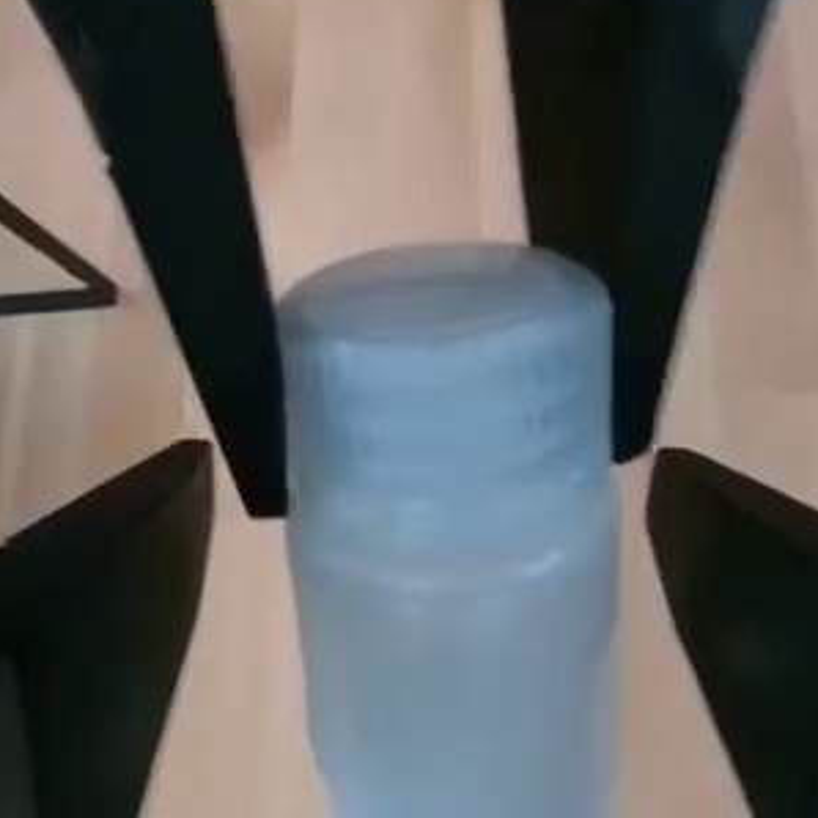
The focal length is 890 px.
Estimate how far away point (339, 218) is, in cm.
42.8
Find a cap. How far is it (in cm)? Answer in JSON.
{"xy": [446, 339], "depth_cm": 7.2}
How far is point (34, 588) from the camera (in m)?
0.068
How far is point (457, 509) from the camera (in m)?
0.074
